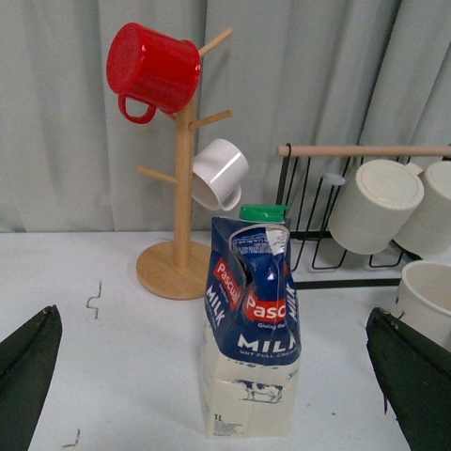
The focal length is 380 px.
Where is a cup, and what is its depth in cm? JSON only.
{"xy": [222, 164], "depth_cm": 46.0}
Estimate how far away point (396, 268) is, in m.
0.537
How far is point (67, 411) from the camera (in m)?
0.347
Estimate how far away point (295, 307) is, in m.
0.252
